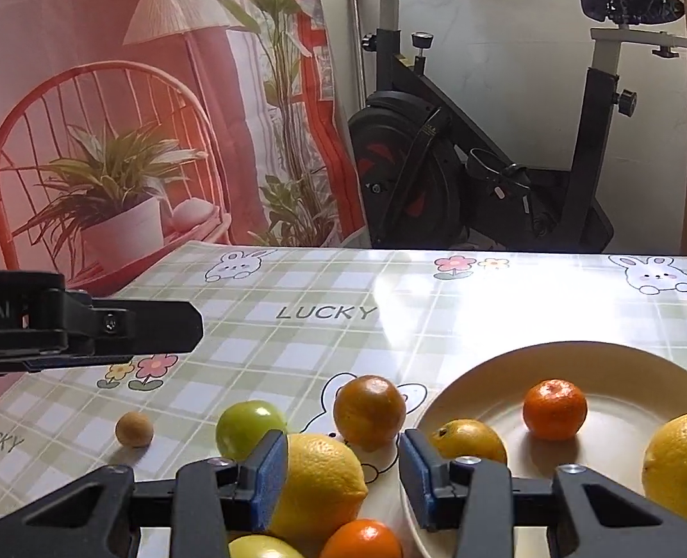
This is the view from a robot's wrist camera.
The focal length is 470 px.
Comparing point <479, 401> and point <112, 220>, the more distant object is point <112, 220>.
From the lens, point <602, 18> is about 67.8 centimeters away.
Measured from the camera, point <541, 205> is 100.8 centimeters away.
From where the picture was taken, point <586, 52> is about 101.9 centimeters away.
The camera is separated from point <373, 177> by 135.2 centimeters.
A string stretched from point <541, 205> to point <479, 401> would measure 85.5 centimeters.
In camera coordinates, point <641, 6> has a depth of 61.5 centimeters.
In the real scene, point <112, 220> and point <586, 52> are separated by 114.7 centimeters, point to point.
